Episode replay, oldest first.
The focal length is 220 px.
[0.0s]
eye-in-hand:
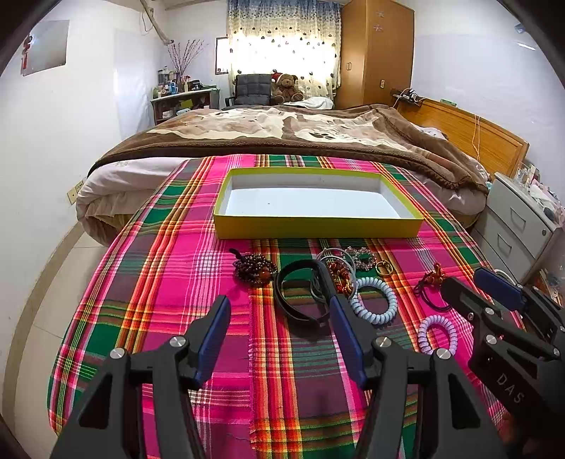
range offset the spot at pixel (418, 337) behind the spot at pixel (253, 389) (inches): 1.0
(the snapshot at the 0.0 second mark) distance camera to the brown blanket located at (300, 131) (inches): 38.5
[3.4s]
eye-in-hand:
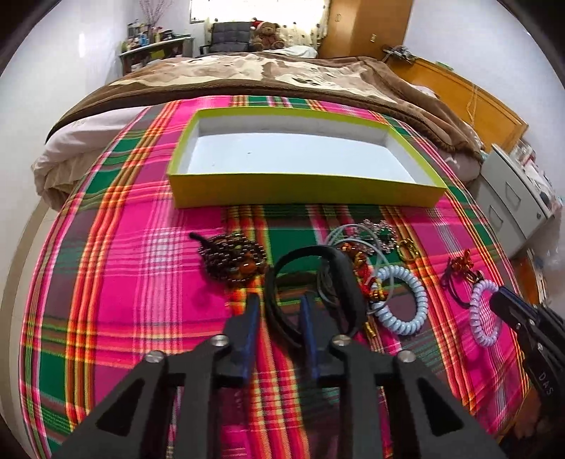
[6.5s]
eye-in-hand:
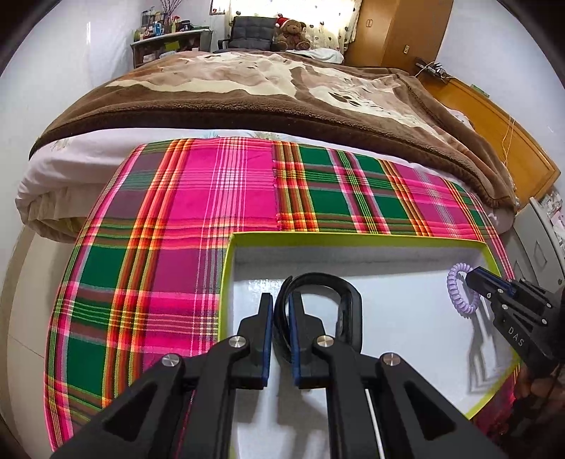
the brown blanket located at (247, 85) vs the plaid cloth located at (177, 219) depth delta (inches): 14.4
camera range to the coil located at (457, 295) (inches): 6.0
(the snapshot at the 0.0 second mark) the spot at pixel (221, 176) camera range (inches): 15.7
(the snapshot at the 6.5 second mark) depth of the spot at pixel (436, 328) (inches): 5.4
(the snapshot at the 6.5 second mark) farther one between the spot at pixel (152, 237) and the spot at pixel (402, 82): spot at pixel (402, 82)
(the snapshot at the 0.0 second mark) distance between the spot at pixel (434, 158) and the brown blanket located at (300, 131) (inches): 26.3
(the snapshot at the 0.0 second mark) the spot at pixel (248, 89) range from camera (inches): 81.0
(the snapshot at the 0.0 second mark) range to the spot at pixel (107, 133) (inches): 46.1
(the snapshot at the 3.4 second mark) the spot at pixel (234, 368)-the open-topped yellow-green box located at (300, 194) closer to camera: spot at pixel (234, 368)
